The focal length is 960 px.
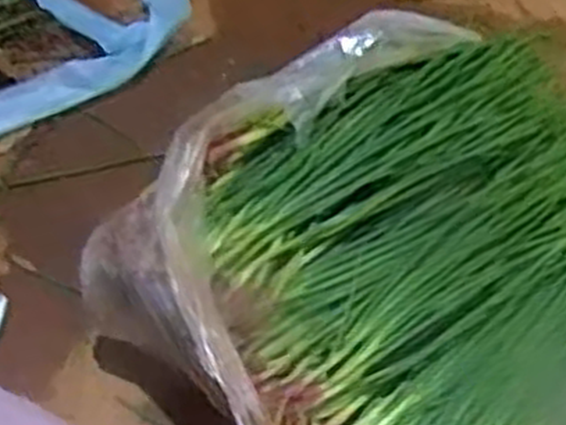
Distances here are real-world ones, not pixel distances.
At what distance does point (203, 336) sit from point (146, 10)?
0.736 metres

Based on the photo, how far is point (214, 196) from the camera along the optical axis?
930 mm

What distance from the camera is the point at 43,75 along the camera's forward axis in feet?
4.302

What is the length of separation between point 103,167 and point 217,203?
369 millimetres

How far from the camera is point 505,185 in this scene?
935mm

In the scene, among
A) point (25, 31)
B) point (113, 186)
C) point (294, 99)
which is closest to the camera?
point (294, 99)

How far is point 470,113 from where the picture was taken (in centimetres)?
95.8

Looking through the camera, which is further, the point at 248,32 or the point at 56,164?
the point at 248,32

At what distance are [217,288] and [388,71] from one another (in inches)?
11.84

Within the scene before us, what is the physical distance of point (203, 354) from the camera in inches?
32.53

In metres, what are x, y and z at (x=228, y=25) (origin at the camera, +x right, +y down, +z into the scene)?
(-0.080, -0.278, 1.435)

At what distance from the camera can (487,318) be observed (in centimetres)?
90.6

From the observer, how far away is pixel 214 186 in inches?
36.81

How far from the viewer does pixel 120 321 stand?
3.218ft

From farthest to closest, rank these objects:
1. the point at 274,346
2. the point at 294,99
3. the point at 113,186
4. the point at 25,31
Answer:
the point at 25,31
the point at 113,186
the point at 294,99
the point at 274,346

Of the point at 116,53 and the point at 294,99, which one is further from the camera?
the point at 116,53

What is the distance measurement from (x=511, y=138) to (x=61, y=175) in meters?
0.587

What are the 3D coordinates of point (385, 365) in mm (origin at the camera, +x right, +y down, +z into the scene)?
(93, 139, 866)

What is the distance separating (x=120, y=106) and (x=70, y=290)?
38.2 cm

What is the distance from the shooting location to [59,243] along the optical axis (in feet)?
3.758

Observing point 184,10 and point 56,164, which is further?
point 184,10

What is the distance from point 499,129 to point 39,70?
66.6cm

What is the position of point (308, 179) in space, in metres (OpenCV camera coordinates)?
(0.024, -0.031, 0.925)
